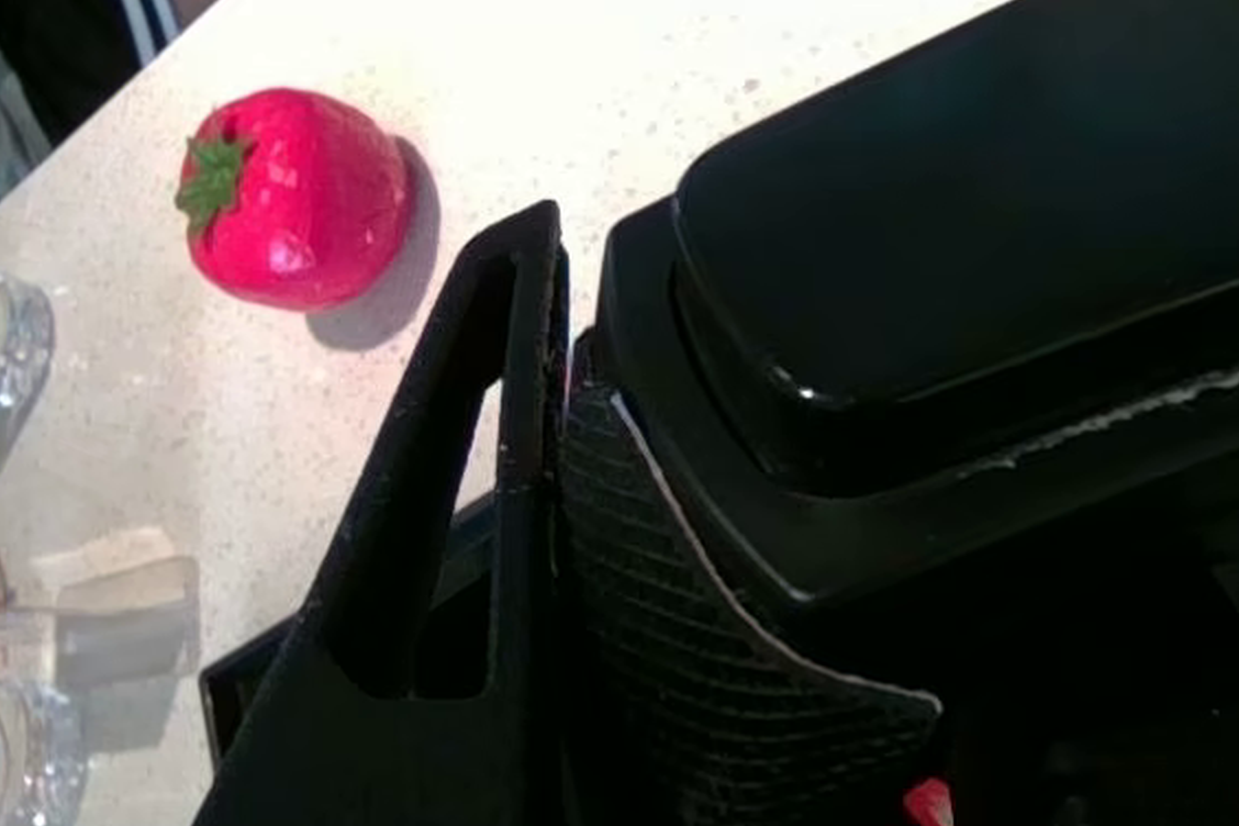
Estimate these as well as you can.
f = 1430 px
Does the width of the strawberry toy seen at (297, 168) exceed 5.1 cm? Return a boolean.
True
